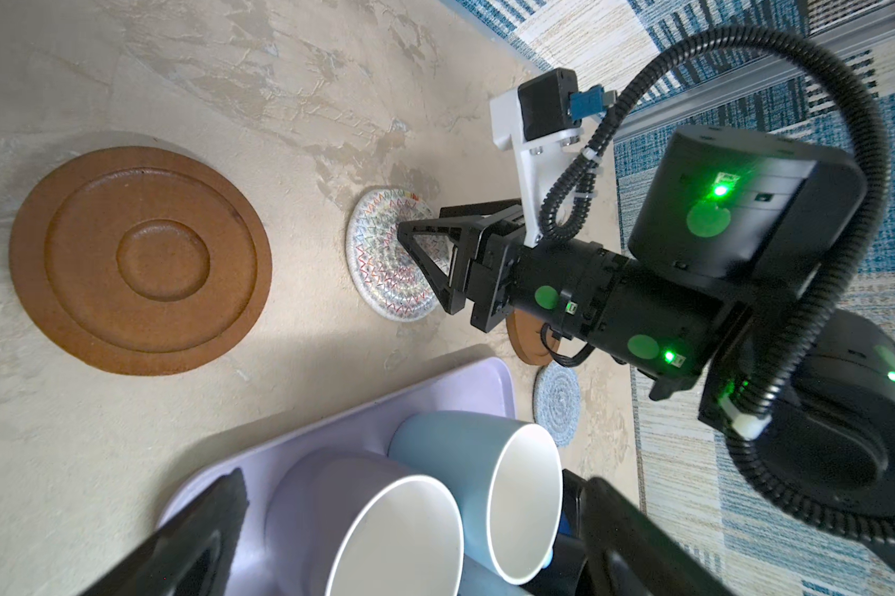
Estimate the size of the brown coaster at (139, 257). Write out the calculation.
Actual size ≈ 10.7 cm
Opposite edges: (140, 147), (140, 374)
Apparent size = 374 - 147 = 227 px
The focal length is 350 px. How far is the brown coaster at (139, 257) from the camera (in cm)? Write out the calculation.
Depth = focal length × actual size / apparent size = 350 × 10.7 / 227 = 16.5 cm
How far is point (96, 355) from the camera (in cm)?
16.3
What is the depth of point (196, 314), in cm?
19.2
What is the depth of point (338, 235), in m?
0.262
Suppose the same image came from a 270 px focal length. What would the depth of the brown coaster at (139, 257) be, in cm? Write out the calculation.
Depth = focal length × actual size / apparent size = 270 × 10.7 / 227 = 12.7 cm
